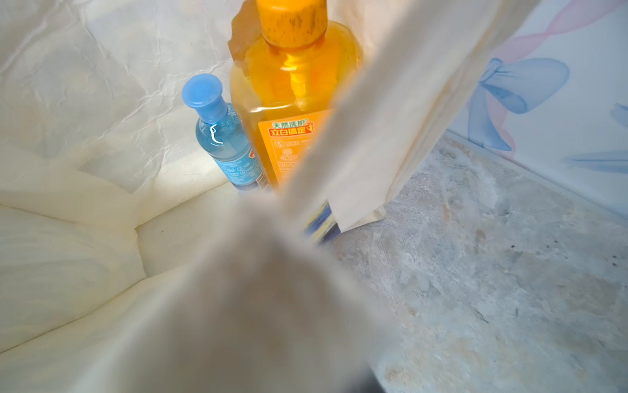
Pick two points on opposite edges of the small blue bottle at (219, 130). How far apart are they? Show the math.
True size ≈ 12.6 cm
Edges: (194, 76), (246, 190)
Apparent size = √((246 - 194)² + (190 - 76)²) = 125 px
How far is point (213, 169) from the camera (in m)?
0.313
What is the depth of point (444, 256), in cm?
26.1
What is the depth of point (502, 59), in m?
0.251
